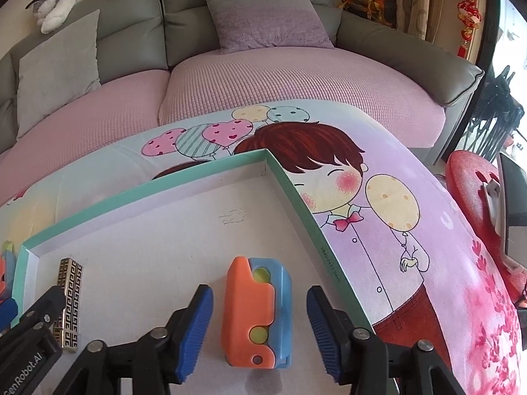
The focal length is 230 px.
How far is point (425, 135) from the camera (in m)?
0.49
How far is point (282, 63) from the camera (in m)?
0.43
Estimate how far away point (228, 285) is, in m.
0.14
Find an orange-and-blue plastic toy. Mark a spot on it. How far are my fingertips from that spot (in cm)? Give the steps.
Where the fingertips would meet: pixel (259, 293), depth ≈ 12.9 cm
Orange-and-blue plastic toy: pixel (256, 330), depth ≈ 12.1 cm
Ahead = object depth − fingertip depth = 12.1 − 12.9 = -0.8 cm
Right of the fingertips ≈ -0.2 cm
Down from the fingertips ≈ 2.0 cm
Straight-line distance = √(ahead² + right² + down²) = √((-0.8)² + (-0.2)² + 2.0²) = 2.2 cm
